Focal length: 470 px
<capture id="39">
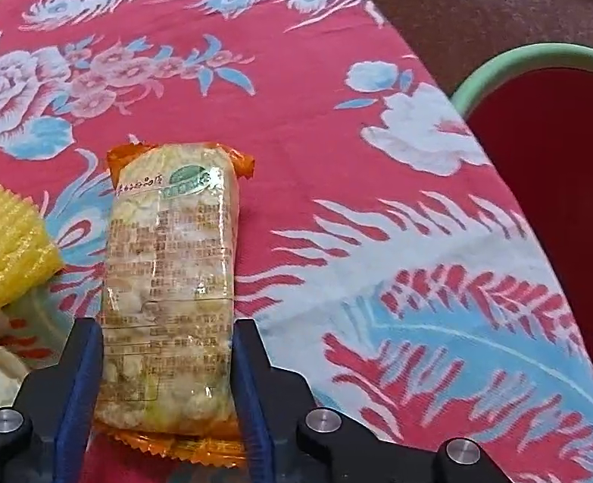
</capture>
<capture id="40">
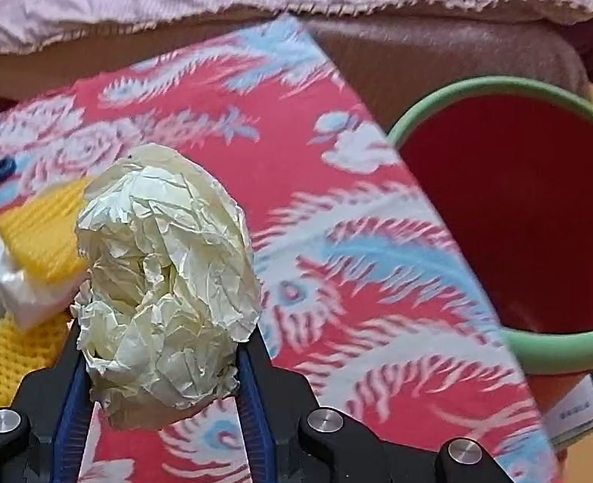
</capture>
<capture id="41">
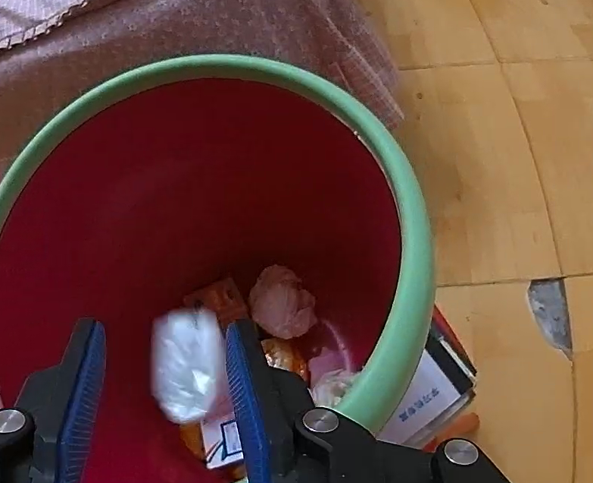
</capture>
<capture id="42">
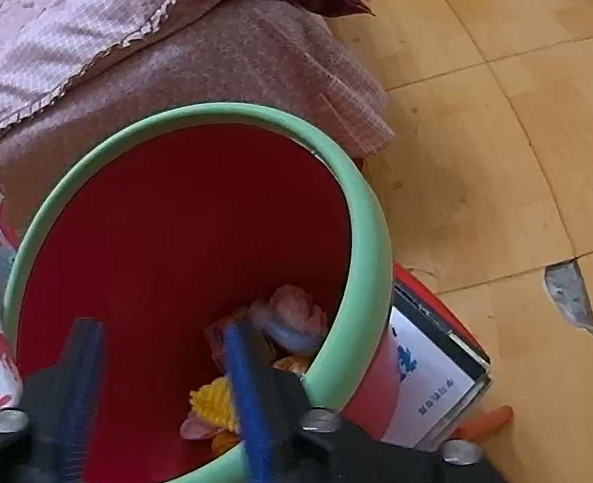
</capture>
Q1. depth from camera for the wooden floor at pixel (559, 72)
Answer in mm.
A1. It's 859 mm away.

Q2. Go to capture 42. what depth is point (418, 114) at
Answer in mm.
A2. 930 mm or so.

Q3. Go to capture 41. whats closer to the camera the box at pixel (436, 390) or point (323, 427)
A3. Going with point (323, 427).

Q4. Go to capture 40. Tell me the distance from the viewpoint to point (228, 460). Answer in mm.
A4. Point (228, 460) sits about 191 mm away.

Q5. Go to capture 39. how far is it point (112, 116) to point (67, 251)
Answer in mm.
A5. About 72 mm, straight-line.

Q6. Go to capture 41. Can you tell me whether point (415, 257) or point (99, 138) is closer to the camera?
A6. That would be point (415, 257).

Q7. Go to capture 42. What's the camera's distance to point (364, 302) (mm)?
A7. Maybe 179 mm.

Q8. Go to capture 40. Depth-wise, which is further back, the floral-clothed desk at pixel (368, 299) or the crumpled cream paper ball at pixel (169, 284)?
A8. Farther: the floral-clothed desk

